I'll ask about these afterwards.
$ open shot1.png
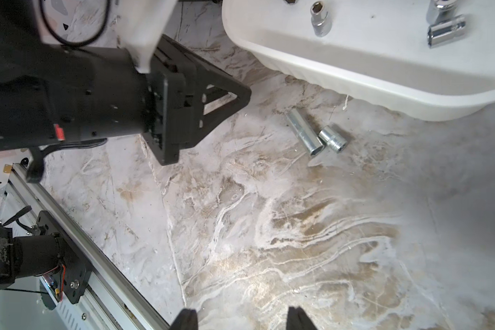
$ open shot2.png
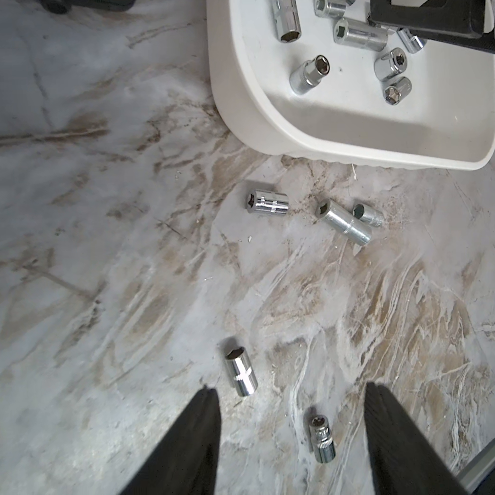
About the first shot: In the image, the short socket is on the right.
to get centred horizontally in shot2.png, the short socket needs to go left.
